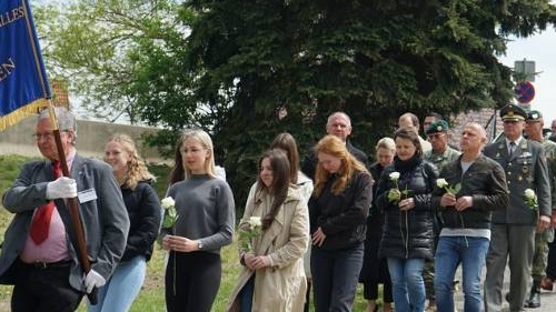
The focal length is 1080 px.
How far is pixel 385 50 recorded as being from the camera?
2356 centimetres

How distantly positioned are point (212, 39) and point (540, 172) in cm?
1439

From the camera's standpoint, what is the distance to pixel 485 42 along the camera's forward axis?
23942 mm

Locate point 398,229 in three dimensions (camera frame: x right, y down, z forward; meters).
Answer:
(1.13, 0.68, 9.99)

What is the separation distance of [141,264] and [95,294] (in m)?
1.39

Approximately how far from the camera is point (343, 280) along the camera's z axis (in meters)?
8.86

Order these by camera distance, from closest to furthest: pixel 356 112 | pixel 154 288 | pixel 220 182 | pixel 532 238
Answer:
pixel 220 182 → pixel 532 238 → pixel 154 288 → pixel 356 112

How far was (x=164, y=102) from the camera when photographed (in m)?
28.7

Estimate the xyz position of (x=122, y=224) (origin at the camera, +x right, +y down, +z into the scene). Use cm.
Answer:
(-100, 45, 700)

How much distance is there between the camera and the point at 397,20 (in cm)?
2310

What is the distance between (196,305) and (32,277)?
1.27 metres

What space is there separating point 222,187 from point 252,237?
2.55 ft

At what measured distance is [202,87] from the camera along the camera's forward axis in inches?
948

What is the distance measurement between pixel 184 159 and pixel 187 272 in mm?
832

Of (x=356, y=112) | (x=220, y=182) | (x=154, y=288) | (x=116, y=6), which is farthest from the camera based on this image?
(x=116, y=6)

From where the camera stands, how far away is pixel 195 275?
7.50 m

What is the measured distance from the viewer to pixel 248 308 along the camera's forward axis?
8.45m

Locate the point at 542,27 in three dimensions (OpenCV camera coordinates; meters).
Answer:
(6.36, -3.11, 25.70)

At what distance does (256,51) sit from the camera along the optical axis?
23185 mm

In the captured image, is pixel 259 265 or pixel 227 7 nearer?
pixel 259 265

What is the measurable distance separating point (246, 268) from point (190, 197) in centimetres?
101

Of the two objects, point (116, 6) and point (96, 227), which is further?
point (116, 6)

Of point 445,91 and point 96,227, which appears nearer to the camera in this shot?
point 96,227
